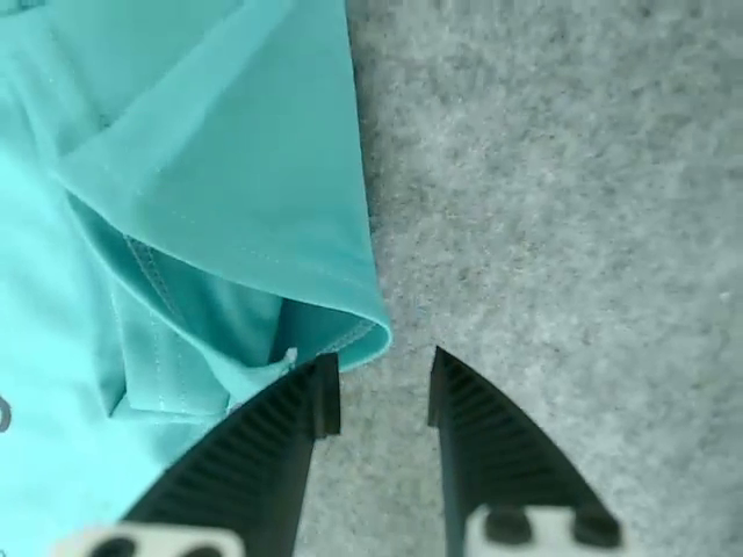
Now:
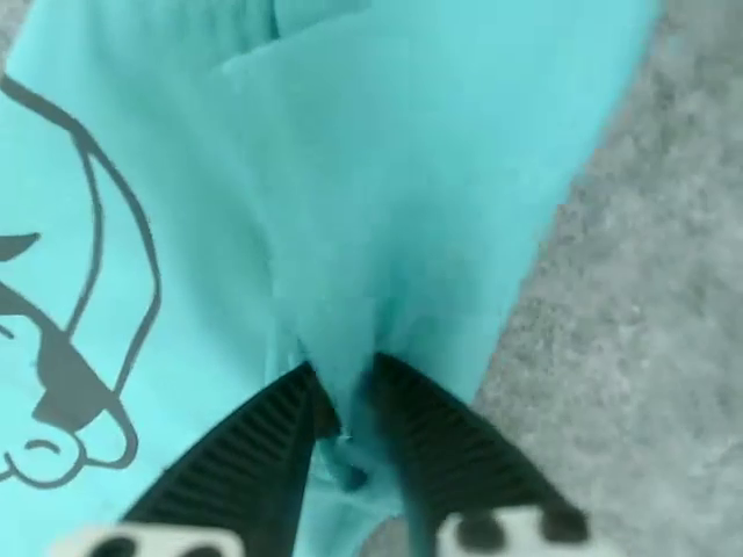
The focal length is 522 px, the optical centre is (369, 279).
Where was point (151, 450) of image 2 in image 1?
[19, 406]
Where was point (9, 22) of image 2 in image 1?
out of view
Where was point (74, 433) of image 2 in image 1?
out of view
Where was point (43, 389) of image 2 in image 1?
out of view
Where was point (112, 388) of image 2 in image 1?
out of view
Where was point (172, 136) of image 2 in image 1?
out of view
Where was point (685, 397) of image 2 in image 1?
[434, 281]
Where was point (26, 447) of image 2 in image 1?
out of view
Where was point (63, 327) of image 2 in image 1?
out of view
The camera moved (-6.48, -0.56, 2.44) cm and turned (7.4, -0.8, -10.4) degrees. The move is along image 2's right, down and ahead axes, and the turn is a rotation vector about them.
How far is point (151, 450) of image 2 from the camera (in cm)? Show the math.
Match in image 1: (19, 406)
Lens distortion: small
With the camera's turn undone = (19, 406) rotated by (-7.4, 0.8, 10.4) degrees = (-5, 411)
Shift in x = -5 - 151 = -156 px
Pixels from centre = -5 - 369 = -374 px
Depth = (focal length * move right - pixels from centre * move ahead) / shift = (522 * (-6.48) - (-374) * 2.44) / (-156) = (-3382.56 - (-912.56)) / (-156) = -2470 / (-156) = 15.8 cm
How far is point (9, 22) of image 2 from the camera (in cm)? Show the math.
Match in image 1: out of view, so can't triangulate
Depth by eye ≈ 13.6 cm
